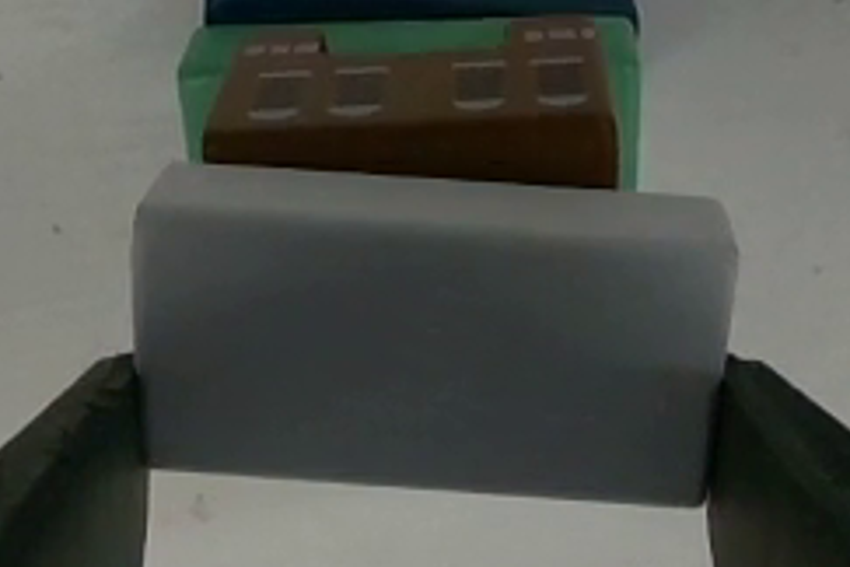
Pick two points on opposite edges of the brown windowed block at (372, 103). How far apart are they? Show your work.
Actual size ≈ 4.5 cm
Opposite edges: (218, 103), (610, 103)
Size in pixels = 610 - 218 = 392 px
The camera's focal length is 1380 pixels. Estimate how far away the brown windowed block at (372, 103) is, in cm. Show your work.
Depth = focal length · actual size / size in pixels = 1380 · 4.5 / 392 = 15.8 cm
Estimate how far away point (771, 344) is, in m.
0.249
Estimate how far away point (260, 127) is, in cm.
15.4
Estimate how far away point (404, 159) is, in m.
0.156
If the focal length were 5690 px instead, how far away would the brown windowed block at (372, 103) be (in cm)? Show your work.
Depth = focal length · actual size / size in pixels = 5690 · 4.5 / 392 = 65.3 cm
